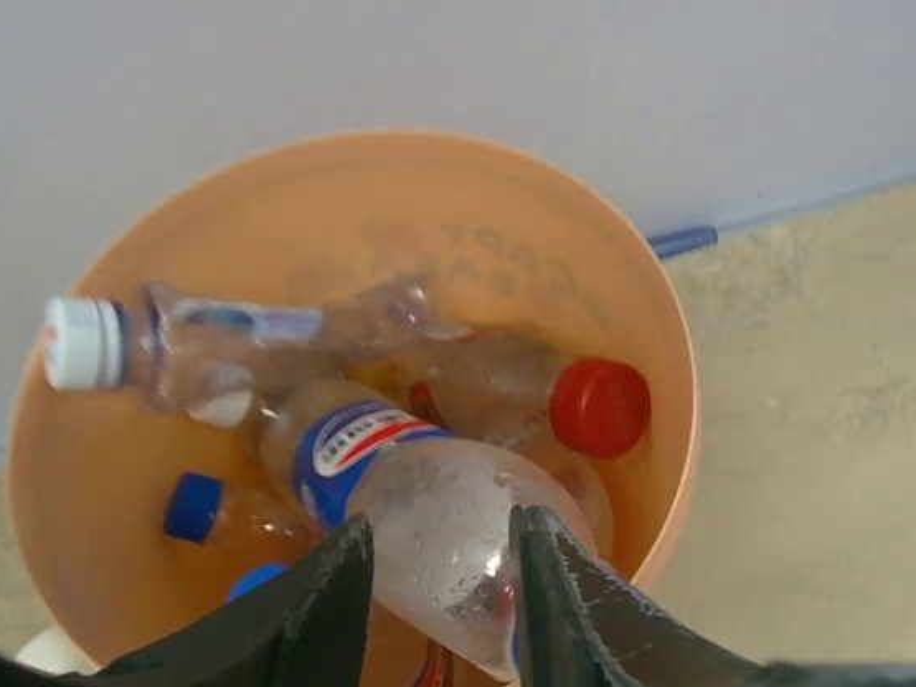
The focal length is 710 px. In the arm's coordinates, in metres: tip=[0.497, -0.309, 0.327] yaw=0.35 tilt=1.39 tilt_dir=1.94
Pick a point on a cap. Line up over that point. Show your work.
Cap: at (599, 400)
Where the gripper would land: (468, 572)
Gap right in the image ≈ 0.043 m
Gap up in the image ≈ 0.085 m
Image right, in the arm's axes = (cos(yaw), sin(yaw)) = (cos(0.35), sin(0.35)) = (0.939, 0.343)
Image up, in the arm's axes = (-sin(yaw), cos(yaw)) = (-0.343, 0.939)
Move = gap right × image right + gap up × image up = 0.043 × (0.939, 0.343) + 0.085 × (-0.343, 0.939) = (0.011, 0.095) m
Goal = tip + move = (0.497, -0.309) + (0.011, 0.095) = (0.508, -0.214) m
Length of the move = √(0.011² + 0.095²) = 0.096 m
Lined up before moving (within 0.02 m)? 0.096 ≥ 0.02, so no
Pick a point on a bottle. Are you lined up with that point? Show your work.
Bottle: at (175, 345)
Where the gripper would land: (468, 572)
Gap right in the image ≈ -0.109 m
Gap up in the image ≈ 0.092 m
Image right, in the arm's axes = (cos(yaw), sin(yaw)) = (cos(0.35), sin(0.35)) = (0.939, 0.343)
Image up, in the arm's axes = (-sin(yaw), cos(yaw)) = (-0.343, 0.939)
Move = gap right × image right + gap up × image up = -0.109 × (0.939, 0.343) + 0.092 × (-0.343, 0.939) = (-0.134, 0.049) m
Goal = tip + move = (0.497, -0.309) + (-0.134, 0.049) = (0.363, -0.260) m
Length of the move = √((-0.134)² + 0.049²) = 0.143 m
Lined up (within 0.02 m)? 0.143 ≥ 0.02, so no
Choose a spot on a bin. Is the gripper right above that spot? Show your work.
Bin: at (355, 207)
Where the gripper would land: (468, 572)
Gap right in the image ≈ -0.060 m
Gap up in the image ≈ 0.186 m
Image right, in the arm's axes = (cos(yaw), sin(yaw)) = (cos(0.35), sin(0.35)) = (0.939, 0.343)
Image up, in the arm's axes = (-sin(yaw), cos(yaw)) = (-0.343, 0.939)
Move = gap right × image right + gap up × image up = -0.060 × (0.939, 0.343) + 0.186 × (-0.343, 0.939) = (-0.120, 0.154) m
Goal = tip + move = (0.497, -0.309) + (-0.120, 0.154) = (0.377, -0.155) m
Length of the move = √((-0.120)² + 0.154²) = 0.195 m
Lined up (within 0.02 m)? 0.195 ≥ 0.02, so no
